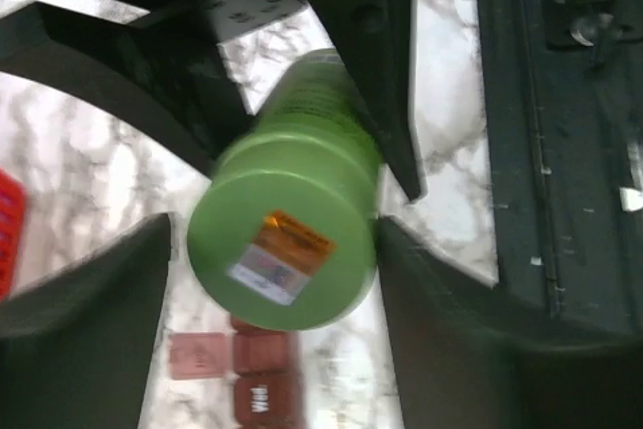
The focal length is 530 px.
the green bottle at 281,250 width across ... 43 mm
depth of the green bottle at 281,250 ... 133 mm
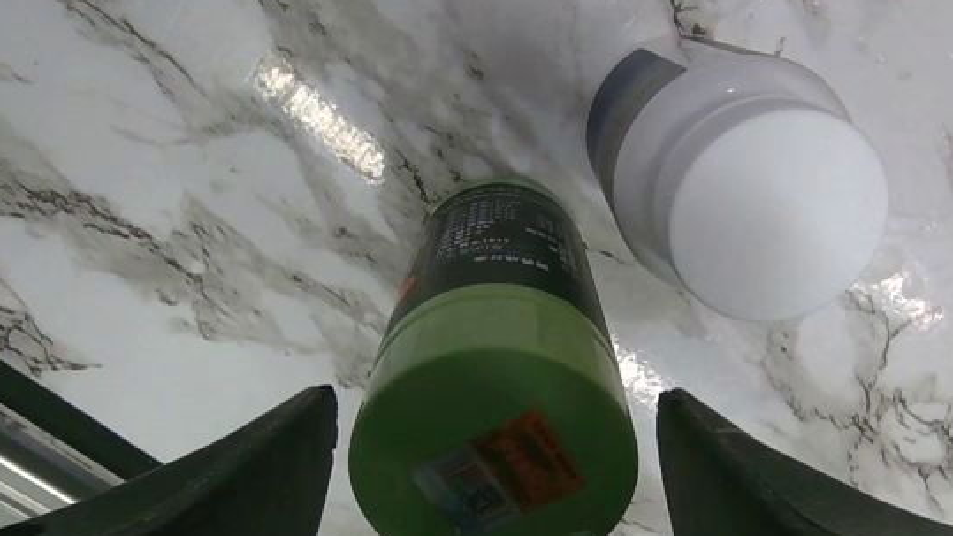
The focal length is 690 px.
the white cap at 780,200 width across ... 38 mm
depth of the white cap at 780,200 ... 117 mm
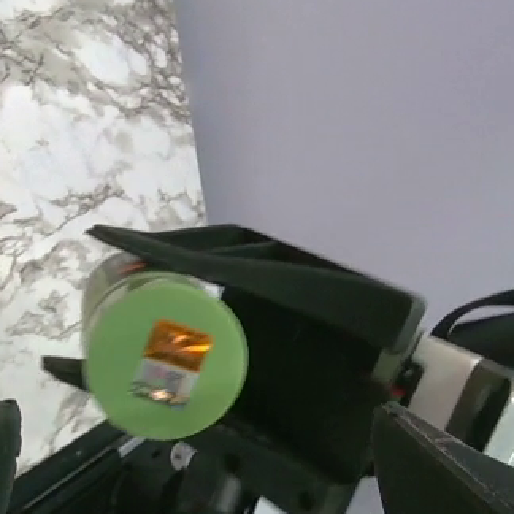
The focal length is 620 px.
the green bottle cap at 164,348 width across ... 49 mm
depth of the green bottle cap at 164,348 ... 188 mm
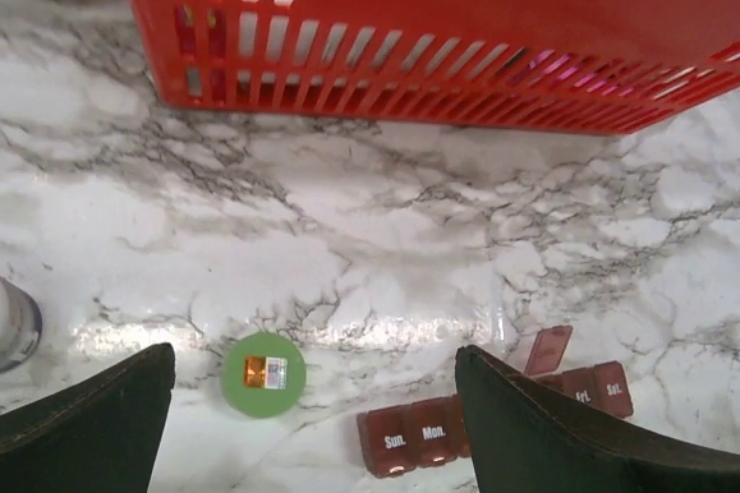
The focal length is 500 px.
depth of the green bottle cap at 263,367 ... 291 mm
